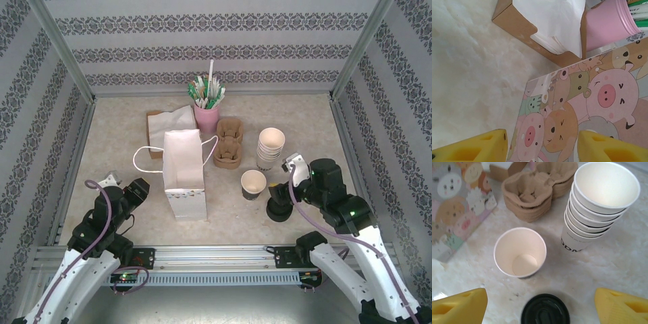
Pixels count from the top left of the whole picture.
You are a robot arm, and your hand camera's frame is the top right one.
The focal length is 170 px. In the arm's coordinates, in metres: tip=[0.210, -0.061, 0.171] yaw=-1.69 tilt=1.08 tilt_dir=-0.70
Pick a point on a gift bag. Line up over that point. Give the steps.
Gift bag: at (600, 113)
Going straight down, the gripper lands at: (444, 139)
Offset right in the picture ≈ 0.098 m
Offset up in the picture ≈ 0.026 m
Picture right, in the arm's axes = (cos(yaw), sin(yaw)) = (cos(-1.69), sin(-1.69)) = (-0.119, -0.993)
Picture up, in the arm's axes = (-sin(yaw), cos(yaw)) = (0.993, -0.119)
Move = offset right × picture right + offset up × picture up = 0.098 × (-0.119, -0.993) + 0.026 × (0.993, -0.119) = (0.014, -0.100) m
Goal = tip + move = (0.210, -0.061) + (0.014, -0.100) = (0.224, -0.161) m
Length of the move = √(0.014² + (-0.100)²) = 0.101 m
Already lined up (within 0.02 m)? 0.101 ≥ 0.02, so no
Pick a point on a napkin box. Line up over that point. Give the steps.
Napkin box: at (514, 17)
Going straight down, the gripper lands at: (444, 139)
Offset right in the picture ≈ 0.055 m
Offset up in the picture ≈ 0.186 m
Picture right, in the arm's axes = (cos(yaw), sin(yaw)) = (cos(-1.69), sin(-1.69)) = (-0.119, -0.993)
Picture up, in the arm's axes = (-sin(yaw), cos(yaw)) = (0.993, -0.119)
Move = offset right × picture right + offset up × picture up = 0.055 × (-0.119, -0.993) + 0.186 × (0.993, -0.119) = (0.178, -0.077) m
Goal = tip + move = (0.210, -0.061) + (0.178, -0.077) = (0.388, -0.138) m
Length of the move = √(0.178² + (-0.077)²) = 0.194 m
Already lined up (within 0.02 m)? 0.194 ≥ 0.02, so no
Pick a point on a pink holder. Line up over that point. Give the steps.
Pink holder: at (607, 24)
Going straight down, the gripper lands at: (444, 139)
Offset right in the picture ≈ 0.271 m
Offset up in the picture ≈ 0.258 m
Picture right, in the arm's axes = (cos(yaw), sin(yaw)) = (cos(-1.69), sin(-1.69)) = (-0.119, -0.993)
Picture up, in the arm's axes = (-sin(yaw), cos(yaw)) = (0.993, -0.119)
Move = offset right × picture right + offset up × picture up = 0.271 × (-0.119, -0.993) + 0.258 × (0.993, -0.119) = (0.224, -0.300) m
Goal = tip + move = (0.210, -0.061) + (0.224, -0.300) = (0.434, -0.361) m
Length of the move = √(0.224² + (-0.300)²) = 0.374 m
Already lined up (within 0.02 m)? 0.374 ≥ 0.02, so no
